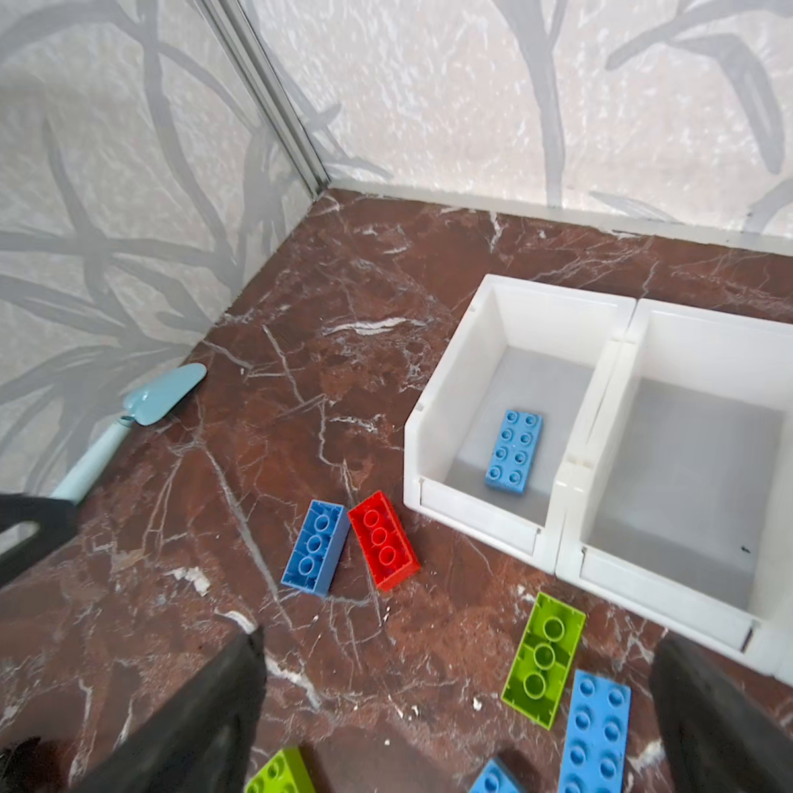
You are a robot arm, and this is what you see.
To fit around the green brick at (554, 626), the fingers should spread 3.3 cm.
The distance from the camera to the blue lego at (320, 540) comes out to 35.8 cm.
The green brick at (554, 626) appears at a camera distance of 28.8 cm.
